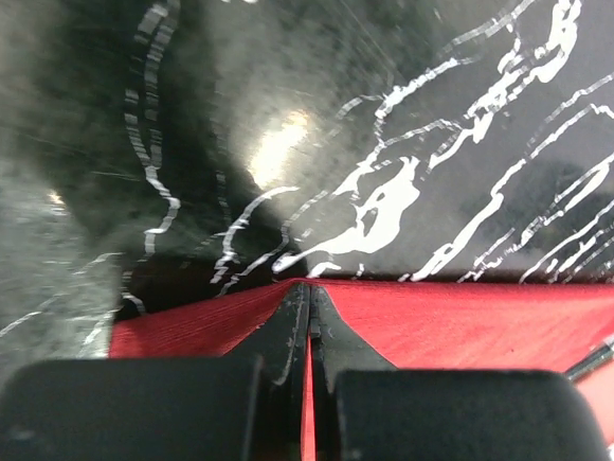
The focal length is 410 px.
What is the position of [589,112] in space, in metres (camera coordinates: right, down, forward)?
(0.114, -0.047, 0.163)

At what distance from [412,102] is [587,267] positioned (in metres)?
0.241

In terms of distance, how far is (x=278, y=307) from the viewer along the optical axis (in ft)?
0.379

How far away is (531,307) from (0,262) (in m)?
0.280

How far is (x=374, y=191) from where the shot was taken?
0.137 m

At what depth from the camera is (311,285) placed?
14.2 centimetres

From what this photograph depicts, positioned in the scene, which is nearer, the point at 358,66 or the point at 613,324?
the point at 358,66

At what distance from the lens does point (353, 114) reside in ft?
0.373

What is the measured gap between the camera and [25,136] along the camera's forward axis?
83mm

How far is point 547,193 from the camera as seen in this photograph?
0.621ft

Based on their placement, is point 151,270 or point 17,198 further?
point 151,270

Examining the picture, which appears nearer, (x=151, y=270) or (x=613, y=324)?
(x=151, y=270)

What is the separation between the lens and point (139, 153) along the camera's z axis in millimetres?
95

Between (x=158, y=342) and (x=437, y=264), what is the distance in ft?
0.402

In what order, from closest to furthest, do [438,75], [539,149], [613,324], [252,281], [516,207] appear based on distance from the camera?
1. [438,75]
2. [252,281]
3. [539,149]
4. [516,207]
5. [613,324]

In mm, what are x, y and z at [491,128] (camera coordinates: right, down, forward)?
(65, -36, 143)

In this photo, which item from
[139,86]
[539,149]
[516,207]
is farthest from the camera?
[516,207]

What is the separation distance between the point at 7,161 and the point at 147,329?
6.1cm

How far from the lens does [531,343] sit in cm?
33.7

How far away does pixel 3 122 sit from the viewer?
0.080m

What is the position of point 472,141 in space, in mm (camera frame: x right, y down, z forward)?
(58, -31, 143)

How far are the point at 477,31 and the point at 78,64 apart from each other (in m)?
0.100

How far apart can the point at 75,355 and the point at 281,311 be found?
0.222 feet
